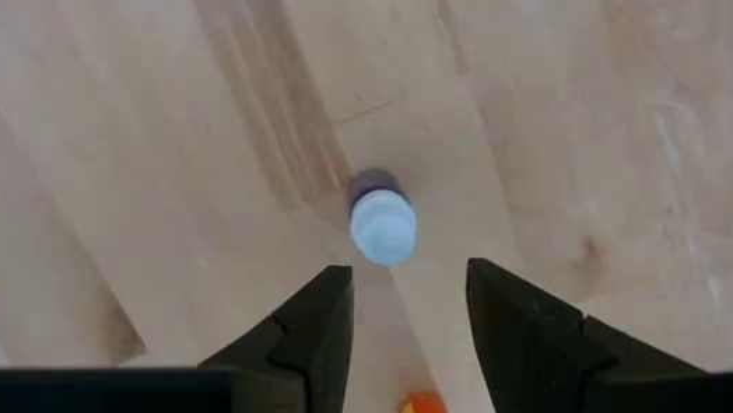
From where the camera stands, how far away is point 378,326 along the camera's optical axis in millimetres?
171

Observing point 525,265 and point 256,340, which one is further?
point 525,265

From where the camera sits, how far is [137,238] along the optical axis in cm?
15.1

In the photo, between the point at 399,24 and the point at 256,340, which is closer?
the point at 256,340

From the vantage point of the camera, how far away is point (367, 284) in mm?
165

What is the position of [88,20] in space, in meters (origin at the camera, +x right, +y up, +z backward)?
(-0.081, 0.054, -0.130)

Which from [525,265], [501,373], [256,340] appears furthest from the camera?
[525,265]

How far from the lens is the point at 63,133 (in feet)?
0.455

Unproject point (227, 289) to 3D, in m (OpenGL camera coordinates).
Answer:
(-0.049, -0.029, -0.160)

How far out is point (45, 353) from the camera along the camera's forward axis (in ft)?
0.528

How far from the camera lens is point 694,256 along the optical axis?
17.6 centimetres

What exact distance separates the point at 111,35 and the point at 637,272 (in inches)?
7.90

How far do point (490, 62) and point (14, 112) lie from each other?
14.8cm

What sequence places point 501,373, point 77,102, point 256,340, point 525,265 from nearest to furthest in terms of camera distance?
1. point 256,340
2. point 501,373
3. point 77,102
4. point 525,265

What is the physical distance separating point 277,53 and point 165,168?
5.1cm

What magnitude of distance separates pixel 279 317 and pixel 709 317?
0.635 ft

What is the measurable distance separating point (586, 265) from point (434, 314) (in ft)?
0.200

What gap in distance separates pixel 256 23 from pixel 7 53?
0.073 metres

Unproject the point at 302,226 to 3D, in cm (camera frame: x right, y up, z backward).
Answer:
(-2.2, -0.7, -15.6)

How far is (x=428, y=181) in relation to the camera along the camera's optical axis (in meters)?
0.155

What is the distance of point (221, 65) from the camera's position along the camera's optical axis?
137 mm

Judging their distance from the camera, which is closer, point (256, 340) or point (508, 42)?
point (256, 340)

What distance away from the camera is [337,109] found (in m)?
0.145
